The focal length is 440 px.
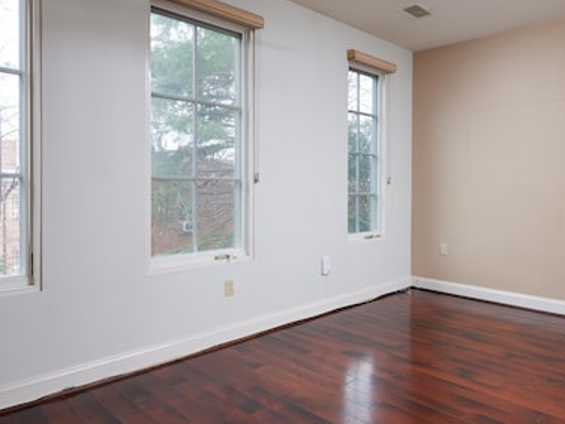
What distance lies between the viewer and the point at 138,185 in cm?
264

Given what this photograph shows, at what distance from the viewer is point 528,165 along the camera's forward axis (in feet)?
13.6

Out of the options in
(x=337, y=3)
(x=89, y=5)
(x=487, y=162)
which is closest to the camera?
(x=89, y=5)

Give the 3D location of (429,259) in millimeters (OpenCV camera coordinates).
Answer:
(1575, 508, 4864)

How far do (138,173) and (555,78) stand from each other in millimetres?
3666

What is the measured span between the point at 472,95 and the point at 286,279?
269 centimetres

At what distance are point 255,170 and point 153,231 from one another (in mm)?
913

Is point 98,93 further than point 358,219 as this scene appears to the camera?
No

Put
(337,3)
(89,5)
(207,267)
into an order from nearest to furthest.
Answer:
(89,5) < (207,267) < (337,3)

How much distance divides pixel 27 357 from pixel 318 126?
8.88ft

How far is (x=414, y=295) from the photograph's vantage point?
463 centimetres

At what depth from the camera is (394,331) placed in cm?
346

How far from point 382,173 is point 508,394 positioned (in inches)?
101

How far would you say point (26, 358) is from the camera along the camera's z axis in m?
2.22

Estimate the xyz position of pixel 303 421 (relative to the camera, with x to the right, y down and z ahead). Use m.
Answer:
(0.09, 0.98, 2.12)

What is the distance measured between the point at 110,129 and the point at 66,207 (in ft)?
1.67

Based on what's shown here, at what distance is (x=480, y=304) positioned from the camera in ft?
14.2

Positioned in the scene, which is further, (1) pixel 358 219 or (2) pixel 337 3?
(1) pixel 358 219

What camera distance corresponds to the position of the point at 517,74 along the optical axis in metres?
4.17

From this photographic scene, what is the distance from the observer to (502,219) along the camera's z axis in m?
4.33

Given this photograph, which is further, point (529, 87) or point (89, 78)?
point (529, 87)

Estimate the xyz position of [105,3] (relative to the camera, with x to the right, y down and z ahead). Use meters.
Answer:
(-1.02, -1.20, 2.44)

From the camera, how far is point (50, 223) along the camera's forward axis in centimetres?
229
